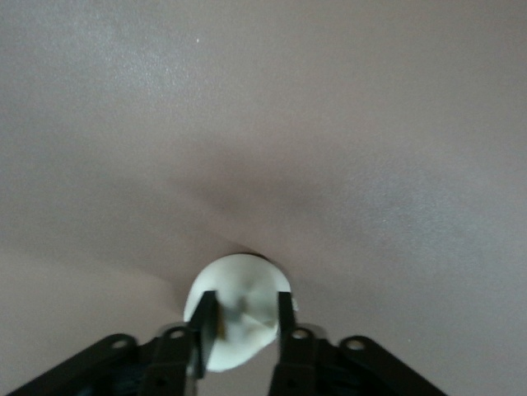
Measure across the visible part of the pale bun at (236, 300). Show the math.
Physical span ≈ 5.1 cm
Edge pixels: (217, 260), (260, 351)
Apparent span = √((260 - 217)² + (351 - 260)²) = 101 px
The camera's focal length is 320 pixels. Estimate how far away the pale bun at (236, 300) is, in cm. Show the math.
Distance = focal length · physical span / apparent span = 320 · 5.1 / 101 = 16.2 cm
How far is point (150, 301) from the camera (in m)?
0.187
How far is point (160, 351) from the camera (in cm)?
11.1
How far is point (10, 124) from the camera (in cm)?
16.0
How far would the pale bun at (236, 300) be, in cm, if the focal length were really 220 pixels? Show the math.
Distance = focal length · physical span / apparent span = 220 · 5.1 / 101 = 11.1 cm
